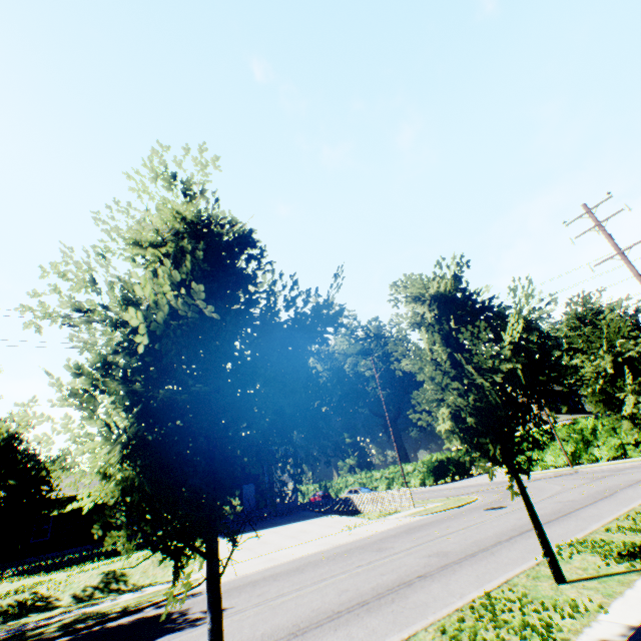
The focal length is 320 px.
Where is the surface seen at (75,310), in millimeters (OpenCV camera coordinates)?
(-2798, -109, 3662)

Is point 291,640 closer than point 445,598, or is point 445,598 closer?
point 291,640

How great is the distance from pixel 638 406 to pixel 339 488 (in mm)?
50065

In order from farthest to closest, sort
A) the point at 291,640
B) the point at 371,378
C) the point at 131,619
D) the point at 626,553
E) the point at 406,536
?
the point at 371,378
the point at 406,536
the point at 131,619
the point at 626,553
the point at 291,640

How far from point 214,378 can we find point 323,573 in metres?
9.18

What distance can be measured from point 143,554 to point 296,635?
51.5 ft

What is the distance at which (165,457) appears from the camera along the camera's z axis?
3557 mm

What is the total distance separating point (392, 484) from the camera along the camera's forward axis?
4319 centimetres

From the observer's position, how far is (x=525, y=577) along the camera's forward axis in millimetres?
6316

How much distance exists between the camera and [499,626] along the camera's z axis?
4668 millimetres

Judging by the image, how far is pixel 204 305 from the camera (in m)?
3.27

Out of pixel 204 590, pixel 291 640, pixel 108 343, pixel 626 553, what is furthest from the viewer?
pixel 204 590

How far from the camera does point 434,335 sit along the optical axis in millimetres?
7328

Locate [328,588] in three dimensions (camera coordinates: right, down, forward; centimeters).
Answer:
(20, 704, 842)

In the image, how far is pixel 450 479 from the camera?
133 ft

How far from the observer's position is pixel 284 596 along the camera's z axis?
8.45 metres

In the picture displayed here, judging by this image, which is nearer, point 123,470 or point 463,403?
point 123,470

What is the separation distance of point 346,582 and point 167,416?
824 cm

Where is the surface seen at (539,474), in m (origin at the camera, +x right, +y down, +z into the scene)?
(17.42, 12.24, 25.52)

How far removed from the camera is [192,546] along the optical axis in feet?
11.0

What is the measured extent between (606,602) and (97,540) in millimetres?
30503

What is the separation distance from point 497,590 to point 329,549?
9271mm

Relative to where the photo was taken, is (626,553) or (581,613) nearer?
(581,613)
